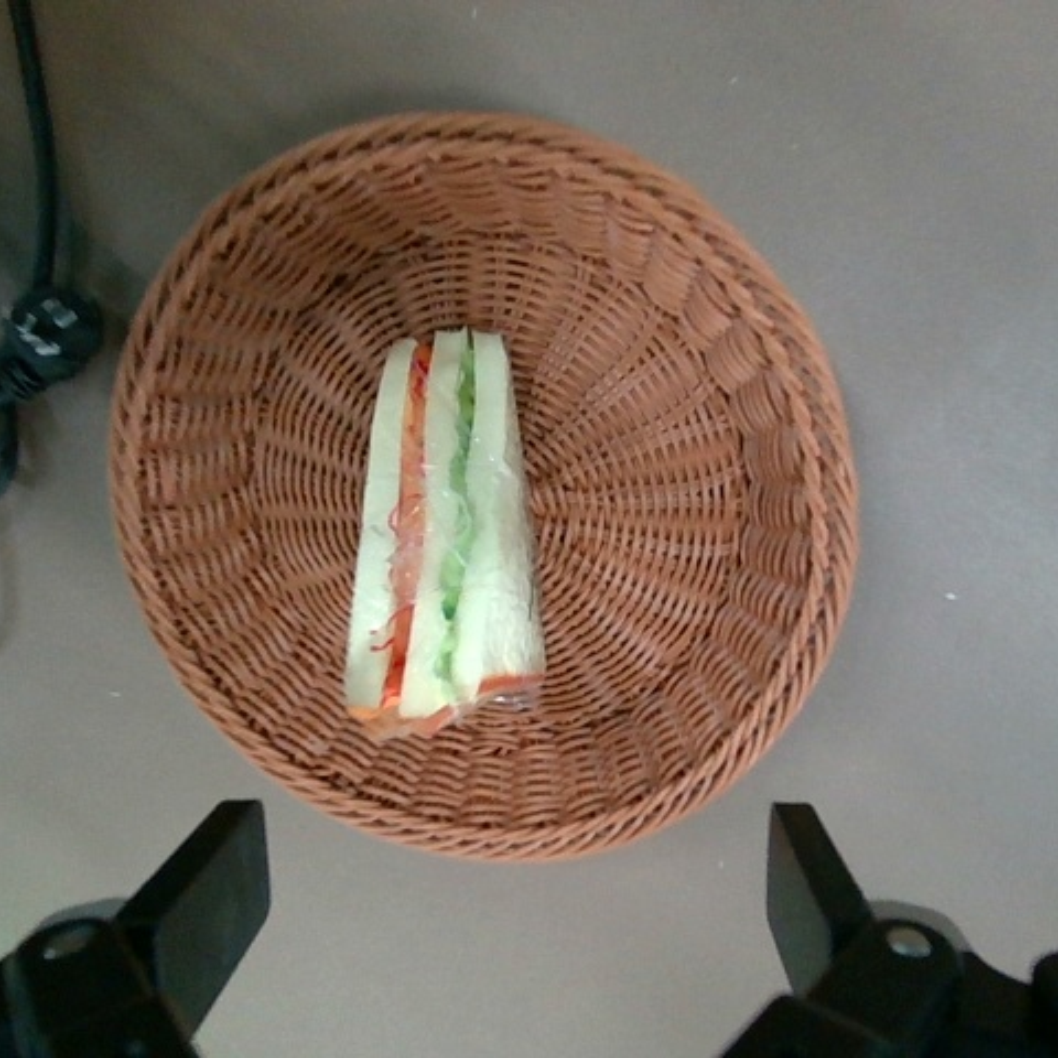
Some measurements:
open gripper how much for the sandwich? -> roughly 0.063m
